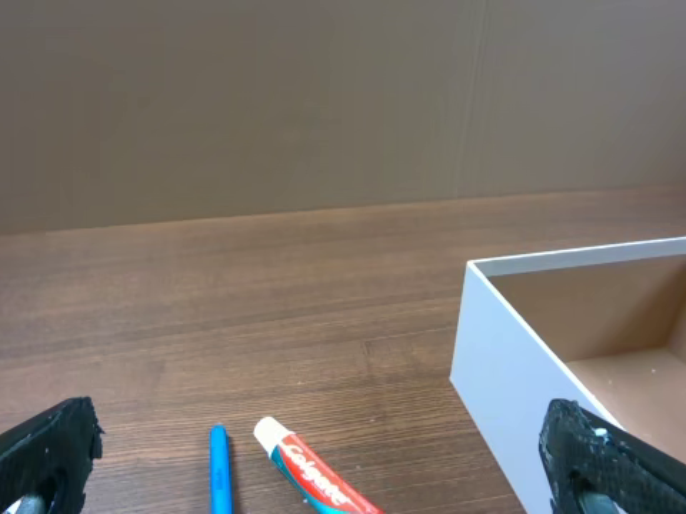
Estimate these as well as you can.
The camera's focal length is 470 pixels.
Q: What depth would a depth sensor at the camera report for the surface at (619,351)? Tell me briefly.
A: Around 14.6 inches.
Q: Tell me the distance from the camera to the surface at (159,252). Tell me briefly.
A: Maybe 20.8 inches.
Q: Say the depth of the surface at (43,326). Answer in a sentence.
A: The surface at (43,326) sits about 16.0 inches away.
Q: Tell me the distance from the camera to the surface at (172,130). Tell me briefly.
A: Approximately 21.5 inches.
Q: Please tell me the depth of the surface at (55,336) as seen from the camera. Tell me briefly.
A: 15.5 inches.
